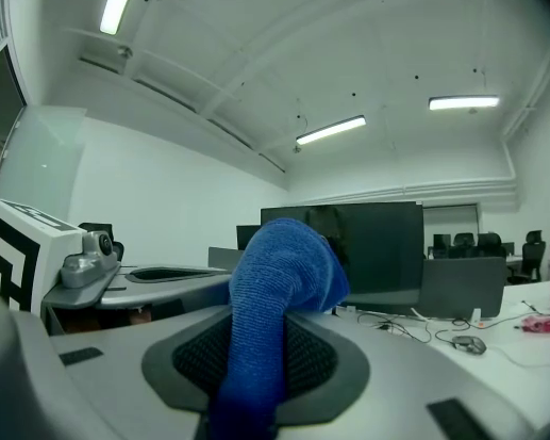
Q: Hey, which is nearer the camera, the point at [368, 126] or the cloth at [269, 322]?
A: Pretty sure it's the cloth at [269, 322].
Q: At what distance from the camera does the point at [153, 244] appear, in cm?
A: The point at [153, 244] sits about 172.9 cm away.
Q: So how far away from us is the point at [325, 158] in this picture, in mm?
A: 3716 mm.
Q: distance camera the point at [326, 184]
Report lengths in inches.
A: Roughly 145.6 in.
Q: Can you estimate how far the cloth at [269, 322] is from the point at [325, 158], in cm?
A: Around 412.8 cm, point to point.
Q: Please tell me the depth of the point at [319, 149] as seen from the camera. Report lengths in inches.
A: Close to 147.7 in.
